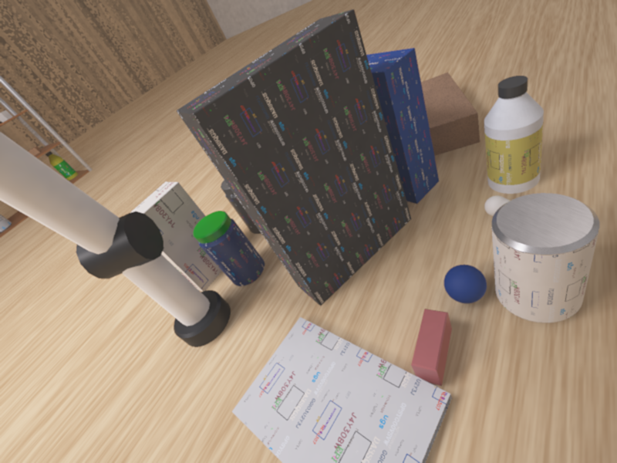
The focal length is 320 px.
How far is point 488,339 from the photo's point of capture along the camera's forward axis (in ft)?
1.057

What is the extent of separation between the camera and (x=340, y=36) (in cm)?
31.4

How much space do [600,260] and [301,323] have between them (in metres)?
0.339

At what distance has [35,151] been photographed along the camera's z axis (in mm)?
1600

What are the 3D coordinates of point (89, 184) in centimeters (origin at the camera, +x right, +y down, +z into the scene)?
(-104.3, -22.5, 150.8)

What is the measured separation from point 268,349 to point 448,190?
360 mm

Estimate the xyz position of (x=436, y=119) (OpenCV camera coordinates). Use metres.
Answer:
(0.224, -0.194, 0.553)

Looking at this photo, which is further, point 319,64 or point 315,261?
point 315,261

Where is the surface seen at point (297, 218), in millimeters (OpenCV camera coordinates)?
(-13, -15, 362)

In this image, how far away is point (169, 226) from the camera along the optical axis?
50.0cm

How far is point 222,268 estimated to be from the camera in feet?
1.647

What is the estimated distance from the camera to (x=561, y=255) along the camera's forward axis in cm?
24.6

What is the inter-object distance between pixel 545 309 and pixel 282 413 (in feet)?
0.919

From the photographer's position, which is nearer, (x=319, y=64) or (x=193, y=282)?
(x=319, y=64)

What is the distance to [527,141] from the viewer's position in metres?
0.389

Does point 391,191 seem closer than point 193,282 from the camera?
Yes

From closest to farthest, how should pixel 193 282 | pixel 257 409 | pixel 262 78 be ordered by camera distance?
pixel 262 78
pixel 257 409
pixel 193 282

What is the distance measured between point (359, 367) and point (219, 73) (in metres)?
2.501

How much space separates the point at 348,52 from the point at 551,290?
294mm

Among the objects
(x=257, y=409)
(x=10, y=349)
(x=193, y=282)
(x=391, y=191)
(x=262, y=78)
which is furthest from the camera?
(x=10, y=349)

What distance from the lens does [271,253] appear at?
0.565m

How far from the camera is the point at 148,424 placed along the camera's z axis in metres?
0.412

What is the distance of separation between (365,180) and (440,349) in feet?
0.690
